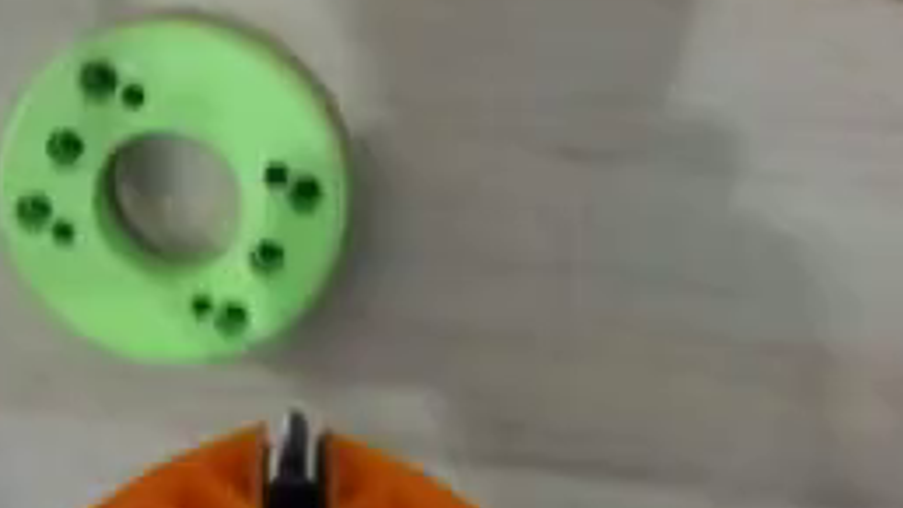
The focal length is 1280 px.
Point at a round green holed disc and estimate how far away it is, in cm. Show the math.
Position in the image: (166, 78)
Opposite edges: (173, 19), (173, 359)
Size in the image = 359 − 19 = 340 px
Real size ≈ 8.6 cm
Distance from the camera = focal length × real size / size in the image = 1280 × 8.6 / 340 = 32.4 cm
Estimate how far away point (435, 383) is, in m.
0.356
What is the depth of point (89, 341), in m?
0.358
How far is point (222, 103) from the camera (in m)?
0.310
